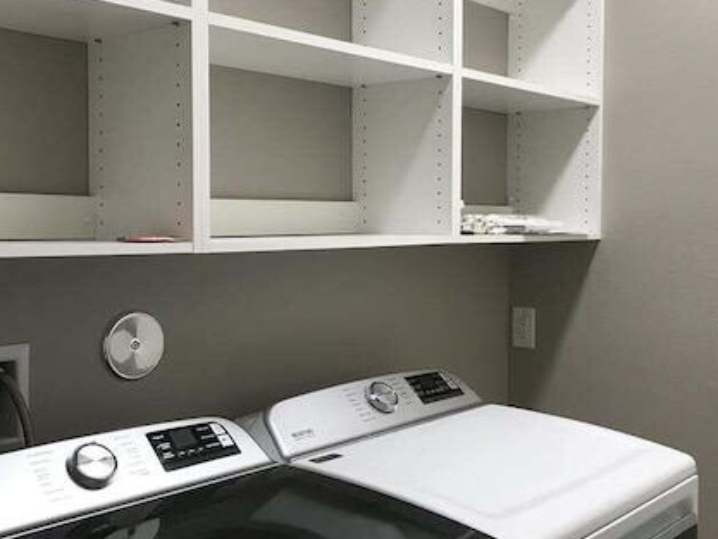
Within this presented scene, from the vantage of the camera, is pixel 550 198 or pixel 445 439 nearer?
pixel 445 439

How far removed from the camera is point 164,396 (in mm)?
1655

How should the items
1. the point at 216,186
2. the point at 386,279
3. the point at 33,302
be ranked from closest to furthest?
the point at 33,302 < the point at 216,186 < the point at 386,279

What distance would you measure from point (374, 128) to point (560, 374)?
37.9 inches

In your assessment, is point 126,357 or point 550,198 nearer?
point 126,357

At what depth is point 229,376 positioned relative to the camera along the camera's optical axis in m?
1.77

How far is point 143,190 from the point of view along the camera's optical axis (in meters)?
1.42

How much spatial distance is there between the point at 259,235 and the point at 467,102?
74 cm

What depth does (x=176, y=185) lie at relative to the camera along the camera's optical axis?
135 cm

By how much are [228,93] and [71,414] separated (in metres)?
0.69

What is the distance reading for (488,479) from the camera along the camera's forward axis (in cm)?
146

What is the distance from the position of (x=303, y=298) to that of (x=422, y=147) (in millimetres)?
422

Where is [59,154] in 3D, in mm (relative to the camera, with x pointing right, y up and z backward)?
(-510, 197, -1490)

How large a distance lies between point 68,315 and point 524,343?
142 centimetres

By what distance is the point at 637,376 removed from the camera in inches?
90.2

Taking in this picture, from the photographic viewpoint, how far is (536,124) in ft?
7.93

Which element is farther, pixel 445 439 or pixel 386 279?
pixel 386 279

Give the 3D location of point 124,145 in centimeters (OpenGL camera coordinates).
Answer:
(-39, 21, -145)

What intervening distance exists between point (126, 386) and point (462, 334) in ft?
3.47

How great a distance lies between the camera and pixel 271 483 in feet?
4.71

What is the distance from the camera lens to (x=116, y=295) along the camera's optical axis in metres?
1.57

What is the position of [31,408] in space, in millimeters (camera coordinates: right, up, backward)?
(-543, -232, -1463)

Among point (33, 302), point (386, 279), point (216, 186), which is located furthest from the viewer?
point (386, 279)
